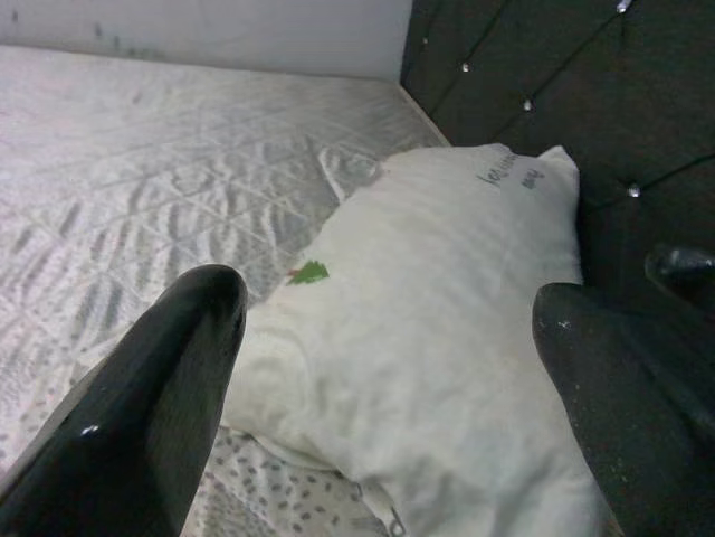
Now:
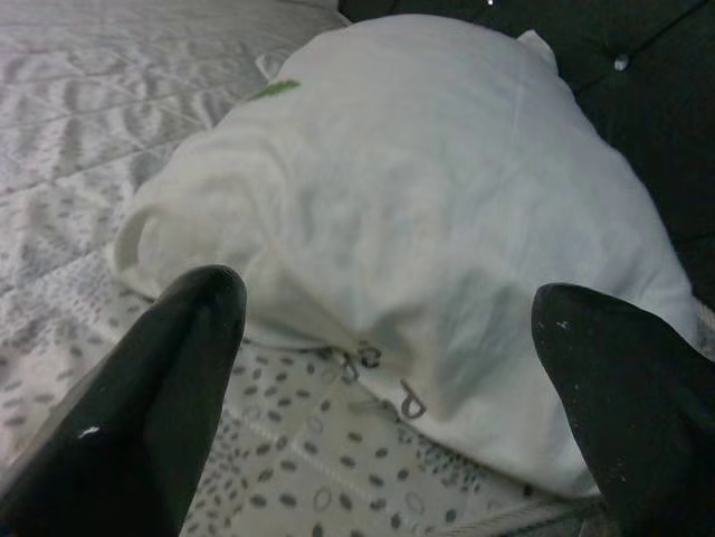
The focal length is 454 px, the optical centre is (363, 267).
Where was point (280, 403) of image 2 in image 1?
[303, 517]
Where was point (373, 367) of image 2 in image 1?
[373, 491]
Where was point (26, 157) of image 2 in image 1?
[142, 290]
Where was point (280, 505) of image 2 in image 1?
out of view
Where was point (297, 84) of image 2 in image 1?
[326, 275]
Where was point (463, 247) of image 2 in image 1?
[422, 437]
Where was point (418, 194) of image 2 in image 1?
[396, 390]
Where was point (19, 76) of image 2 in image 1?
[138, 206]
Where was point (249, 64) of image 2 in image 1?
[313, 162]
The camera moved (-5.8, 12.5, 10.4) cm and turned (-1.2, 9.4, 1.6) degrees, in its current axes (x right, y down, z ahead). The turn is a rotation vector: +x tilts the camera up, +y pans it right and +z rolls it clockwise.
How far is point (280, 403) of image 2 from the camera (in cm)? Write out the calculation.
In image 1: (303, 517)
Lens distortion: small
With the camera's turn undone = (303, 517) rotated by (1.2, -9.4, -1.6) degrees = (233, 516)
Shift in y = 516 − 403 = 113 px
Pixels from centre = 516 − 267 = 249 px
Depth = (focal length × move down − pixels from centre × move ahead) / shift = (454 × 12.5 − 249 × 10.4) / 113 = (5675 − 2589.6) / 113 = 3085.4 / 113 = 27.3 cm
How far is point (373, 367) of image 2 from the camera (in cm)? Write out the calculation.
In image 1: (373, 491)
Lens distortion: small
With the camera's turn undone = (373, 491) rotated by (1.2, -9.4, -1.6) degrees = (305, 482)
Shift in y = 482 − 367 = 115 px
Pixels from centre = 482 − 267 = 215 px
Depth = (focal length × move down − pixels from centre × move ahead) / shift = (454 × 12.5 − 215 × 10.4) / 115 = (5675 − 2236) / 115 = 3439 / 115 = 29.9 cm
